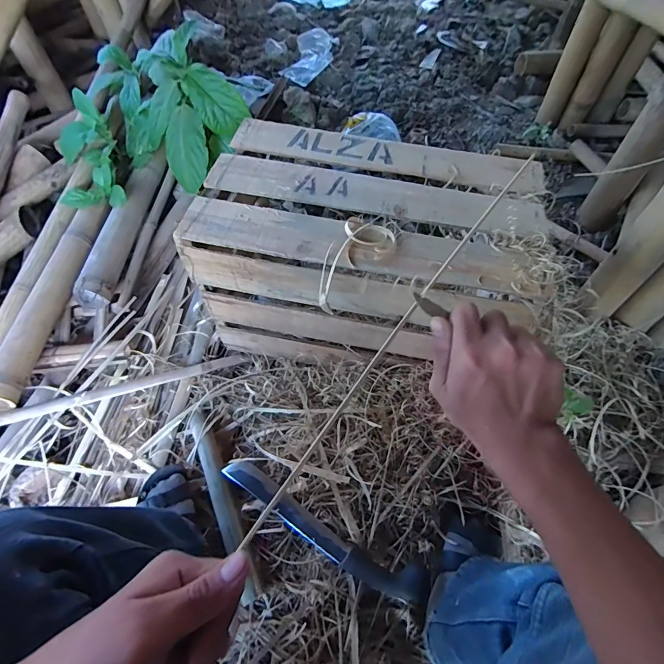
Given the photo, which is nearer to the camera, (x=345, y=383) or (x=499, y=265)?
(x=499, y=265)

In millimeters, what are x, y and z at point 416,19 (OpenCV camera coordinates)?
(413, -1533, 1825)

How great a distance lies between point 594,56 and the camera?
3.839 feet

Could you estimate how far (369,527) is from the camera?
65.4 cm

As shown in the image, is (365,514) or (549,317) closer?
(549,317)

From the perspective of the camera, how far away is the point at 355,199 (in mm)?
639

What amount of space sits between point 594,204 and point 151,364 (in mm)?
1290

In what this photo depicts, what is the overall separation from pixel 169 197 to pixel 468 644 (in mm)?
1199

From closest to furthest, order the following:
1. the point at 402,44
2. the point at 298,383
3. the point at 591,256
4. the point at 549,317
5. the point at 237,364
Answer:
the point at 549,317 < the point at 298,383 < the point at 237,364 < the point at 591,256 < the point at 402,44

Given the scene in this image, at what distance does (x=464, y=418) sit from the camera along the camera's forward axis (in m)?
0.294

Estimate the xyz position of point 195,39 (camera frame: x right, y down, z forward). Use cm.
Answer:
(-57.2, -122.6, 155.5)

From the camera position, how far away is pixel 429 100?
146.0cm

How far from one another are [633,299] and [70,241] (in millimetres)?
1311

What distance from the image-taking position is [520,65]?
1490 mm

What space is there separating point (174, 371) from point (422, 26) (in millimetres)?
1991

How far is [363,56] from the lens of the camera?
1.633m

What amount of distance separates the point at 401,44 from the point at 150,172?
1335mm

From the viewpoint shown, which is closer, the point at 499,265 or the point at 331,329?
the point at 499,265

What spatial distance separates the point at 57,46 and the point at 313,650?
1883 mm

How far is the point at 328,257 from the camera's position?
57.1 centimetres

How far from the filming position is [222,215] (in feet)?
2.031

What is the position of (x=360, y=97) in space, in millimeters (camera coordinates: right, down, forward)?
(111, -923, 1462)

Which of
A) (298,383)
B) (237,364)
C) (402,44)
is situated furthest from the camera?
(402,44)
